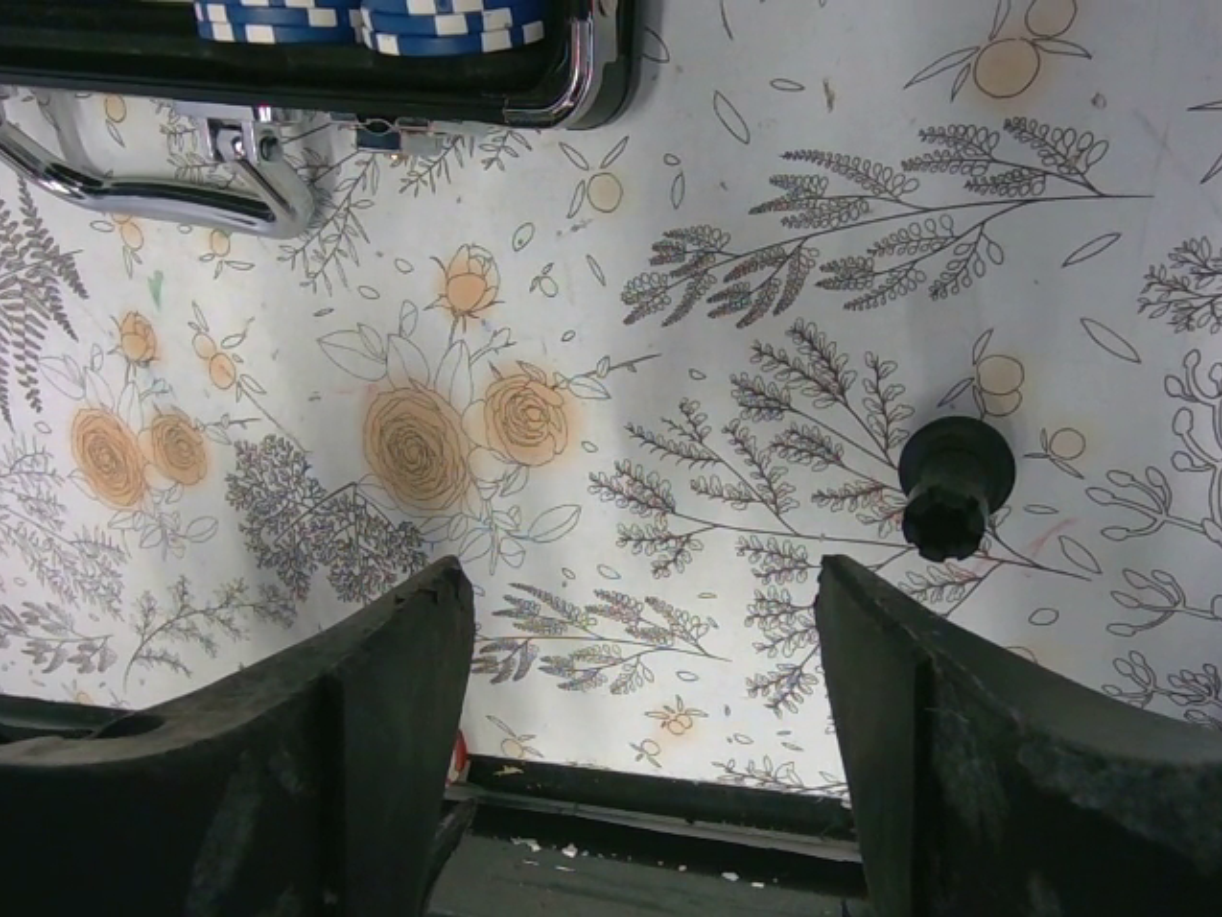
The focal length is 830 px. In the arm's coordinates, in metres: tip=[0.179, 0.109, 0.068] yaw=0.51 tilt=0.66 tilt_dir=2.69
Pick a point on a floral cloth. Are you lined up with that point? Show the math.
Floral cloth: at (1061, 219)
Where the gripper would land if lowered vertically: (754, 461)
Offset right in the image: about 0.061 m
Offset up in the image: about 0.058 m
Image right, in the arm's axes = (cos(yaw), sin(yaw)) = (cos(0.51), sin(0.51)) = (0.873, 0.488)
Image up, in the arm's axes = (-sin(yaw), cos(yaw)) = (-0.488, 0.873)
Move = offset right * image right + offset up * image up = 0.061 * (0.873, 0.488) + 0.058 * (-0.488, 0.873) = (0.025, 0.080) m
Goal = tip + move = (0.179, 0.109) + (0.025, 0.080) = (0.204, 0.189) m
Length of the move = sqrt(0.025^2 + 0.080^2) = 0.084 m
Lined up (within 0.02 m)? 0.084 >= 0.02, so no
